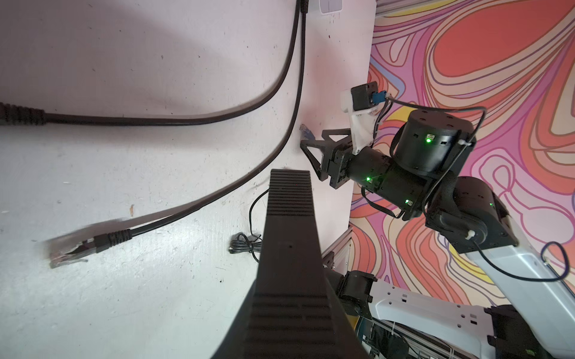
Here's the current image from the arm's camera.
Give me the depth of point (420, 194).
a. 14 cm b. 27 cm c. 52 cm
b
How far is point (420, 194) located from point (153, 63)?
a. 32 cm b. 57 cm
a
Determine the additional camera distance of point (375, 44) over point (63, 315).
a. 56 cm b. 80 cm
a
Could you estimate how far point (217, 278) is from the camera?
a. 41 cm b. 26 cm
b
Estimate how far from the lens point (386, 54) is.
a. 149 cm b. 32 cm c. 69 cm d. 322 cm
c
